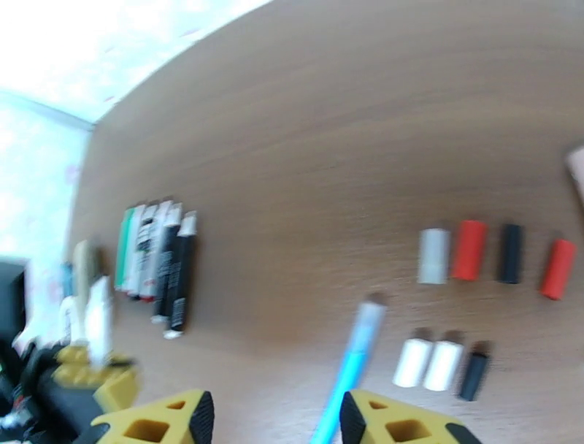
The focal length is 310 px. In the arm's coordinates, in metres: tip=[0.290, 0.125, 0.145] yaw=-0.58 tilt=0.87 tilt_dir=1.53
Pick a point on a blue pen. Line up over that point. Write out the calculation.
Blue pen: pixel (355, 361)
Spot straight below the gripper: (387, 351)
Gap right in the image ≈ -0.021 m
Gap up in the image ≈ -0.005 m
Image right, in the arm's axes = (cos(yaw), sin(yaw)) = (cos(-0.58), sin(-0.58)) = (0.836, -0.548)
Image up, in the arm's axes = (-sin(yaw), cos(yaw)) = (0.548, 0.836)
Move = gap right · image right + gap up · image up = -0.021 · (0.836, -0.548) + (-0.005) · (0.548, 0.836) = (-0.020, 0.007) m
New position = tip + move = (0.290, 0.125) + (-0.020, 0.007) = (0.270, 0.132) m
Length of the move = √((-0.020)² + 0.007²) = 0.021 m
Already lined up (within 0.02 m)? 0.021 ≥ 0.02, so no
